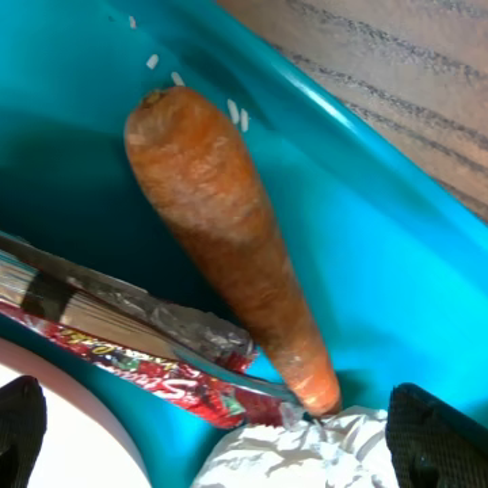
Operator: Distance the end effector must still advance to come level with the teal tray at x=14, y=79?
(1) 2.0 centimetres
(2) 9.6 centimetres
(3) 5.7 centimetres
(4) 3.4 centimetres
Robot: (3) 5.7 centimetres
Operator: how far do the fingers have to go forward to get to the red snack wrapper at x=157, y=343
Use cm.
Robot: 1.0 centimetres
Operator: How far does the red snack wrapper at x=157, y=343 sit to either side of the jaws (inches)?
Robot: Left 0.5 inches
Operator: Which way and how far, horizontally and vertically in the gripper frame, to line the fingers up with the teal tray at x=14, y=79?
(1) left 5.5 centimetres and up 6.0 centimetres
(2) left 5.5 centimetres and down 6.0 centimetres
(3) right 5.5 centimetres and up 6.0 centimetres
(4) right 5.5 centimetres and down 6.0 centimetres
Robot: (1) left 5.5 centimetres and up 6.0 centimetres
